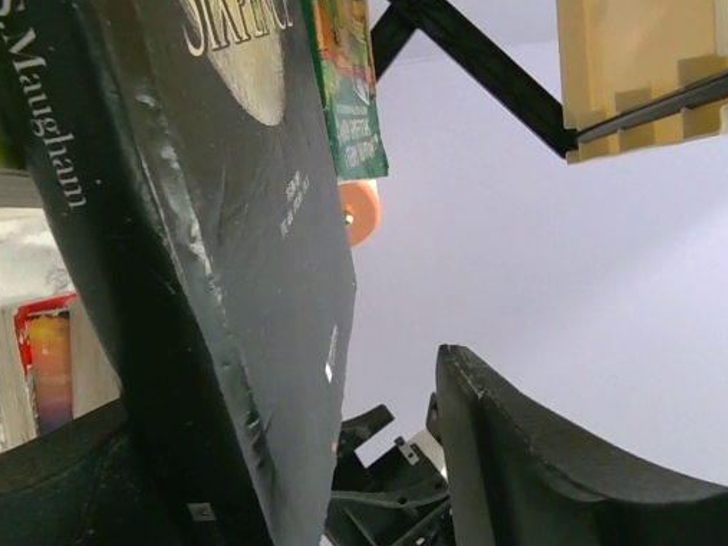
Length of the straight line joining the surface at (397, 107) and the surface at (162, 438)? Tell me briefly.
It's about 99.5 cm.

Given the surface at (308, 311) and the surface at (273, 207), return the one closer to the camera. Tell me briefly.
The surface at (273, 207) is closest.

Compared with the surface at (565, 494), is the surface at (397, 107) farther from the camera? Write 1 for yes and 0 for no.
1

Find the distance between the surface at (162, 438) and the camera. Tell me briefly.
About 9.0 cm.

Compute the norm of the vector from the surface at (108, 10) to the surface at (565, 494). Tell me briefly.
Somewhere around 7.3 cm.

